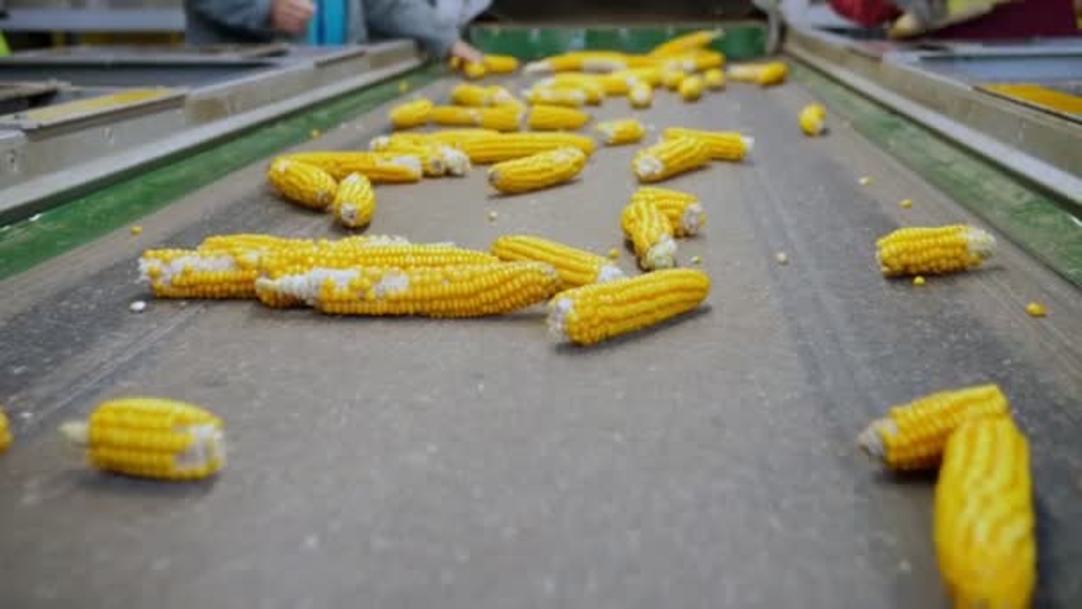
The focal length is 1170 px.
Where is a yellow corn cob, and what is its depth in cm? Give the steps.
Pixel: (420, 291)
Endpoints: (260, 291), (556, 287)
Size in the image = √((556 − 260)² + (291 − 287)²) = 296 px
Actual size ≈ 19.5 cm
Depth = focal length × actual size / size in the image = 1170 × 19.5 / 296 = 77.1 cm
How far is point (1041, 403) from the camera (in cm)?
65.6
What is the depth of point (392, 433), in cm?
63.3
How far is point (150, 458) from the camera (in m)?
0.592
